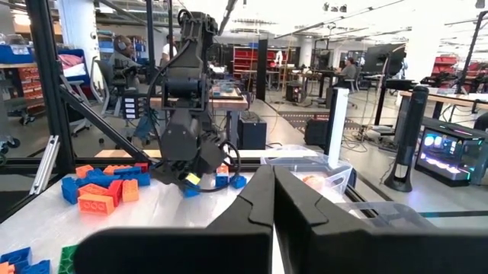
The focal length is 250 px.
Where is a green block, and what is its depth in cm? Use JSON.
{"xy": [66, 259], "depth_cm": 34.6}
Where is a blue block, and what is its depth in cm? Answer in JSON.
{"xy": [19, 258], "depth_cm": 36.0}
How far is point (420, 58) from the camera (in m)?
3.991
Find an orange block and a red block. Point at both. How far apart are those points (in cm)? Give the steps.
Orange block: at (94, 204), depth ≈ 49.4 cm
Red block: at (114, 192), depth ≈ 52.7 cm
Offset in the image plane ≈ 2.9 cm
Depth offset = 52.7 − 49.4 = 3.3 cm
Distance = √(offset in the image plane² + depth offset²) = √(2.9² + 3.3²) = 4.4 cm
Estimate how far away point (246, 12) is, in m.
4.272
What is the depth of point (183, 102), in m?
0.444
